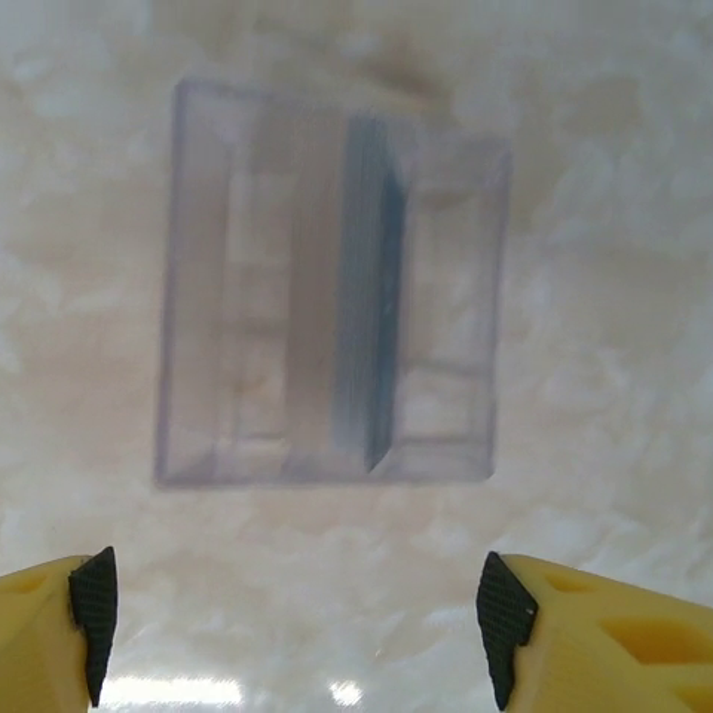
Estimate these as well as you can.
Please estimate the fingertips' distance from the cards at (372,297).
14.1 centimeters
